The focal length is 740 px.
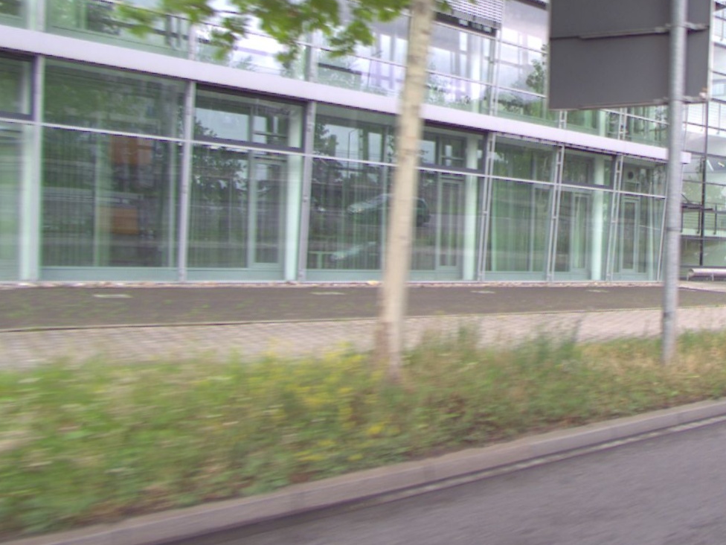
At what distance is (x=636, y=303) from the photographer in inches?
570

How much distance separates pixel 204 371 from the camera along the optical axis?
5.89m

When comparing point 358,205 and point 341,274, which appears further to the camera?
point 358,205

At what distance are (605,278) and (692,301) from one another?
6705 mm

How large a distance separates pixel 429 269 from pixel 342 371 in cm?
1352

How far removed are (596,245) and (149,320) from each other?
16143mm

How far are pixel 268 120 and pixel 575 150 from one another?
958cm

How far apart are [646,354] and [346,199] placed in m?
36.1

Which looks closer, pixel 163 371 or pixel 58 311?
pixel 163 371

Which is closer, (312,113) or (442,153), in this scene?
(312,113)

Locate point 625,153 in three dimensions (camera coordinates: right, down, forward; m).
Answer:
(8.07, -3.55, 21.81)

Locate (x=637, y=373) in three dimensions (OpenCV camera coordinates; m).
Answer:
(2.84, 1.01, 7.34)

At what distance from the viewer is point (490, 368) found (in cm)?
628

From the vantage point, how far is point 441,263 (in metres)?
22.9

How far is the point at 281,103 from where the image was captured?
17.3 m

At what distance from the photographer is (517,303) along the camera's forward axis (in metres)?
13.5

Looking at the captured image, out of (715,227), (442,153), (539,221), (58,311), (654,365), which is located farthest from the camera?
(715,227)

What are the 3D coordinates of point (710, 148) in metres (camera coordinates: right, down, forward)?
(15.80, -5.45, 31.65)

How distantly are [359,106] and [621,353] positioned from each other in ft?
34.8

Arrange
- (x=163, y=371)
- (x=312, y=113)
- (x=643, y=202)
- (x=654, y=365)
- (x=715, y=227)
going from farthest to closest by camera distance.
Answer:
(x=715, y=227), (x=643, y=202), (x=312, y=113), (x=654, y=365), (x=163, y=371)

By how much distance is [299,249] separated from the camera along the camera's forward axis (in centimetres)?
1696

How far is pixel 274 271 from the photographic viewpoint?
17507 mm

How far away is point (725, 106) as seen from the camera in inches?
1229
